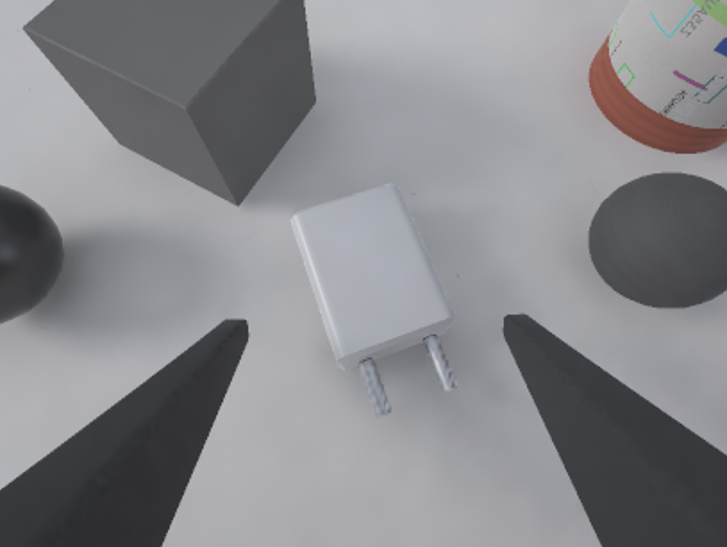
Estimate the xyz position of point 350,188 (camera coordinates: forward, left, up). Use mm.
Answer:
(150, 5, 30)

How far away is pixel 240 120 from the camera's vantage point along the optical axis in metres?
0.122

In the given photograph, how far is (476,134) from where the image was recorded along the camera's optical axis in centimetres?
15.8

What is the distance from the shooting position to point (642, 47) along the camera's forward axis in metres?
0.136

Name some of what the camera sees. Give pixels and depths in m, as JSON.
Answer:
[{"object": "ball", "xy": [670, 240], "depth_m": 0.109}, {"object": "cube", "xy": [186, 54], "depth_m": 0.104}, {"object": "charger", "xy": [374, 285], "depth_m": 0.119}]

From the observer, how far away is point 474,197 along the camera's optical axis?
150 millimetres

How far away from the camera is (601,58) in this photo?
0.522 ft

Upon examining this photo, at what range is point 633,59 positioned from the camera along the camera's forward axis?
5.55 inches

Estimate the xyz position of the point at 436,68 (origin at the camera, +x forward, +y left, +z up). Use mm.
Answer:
(168, -29, 82)

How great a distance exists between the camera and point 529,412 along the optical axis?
12.9cm

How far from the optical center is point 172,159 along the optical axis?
13.8cm
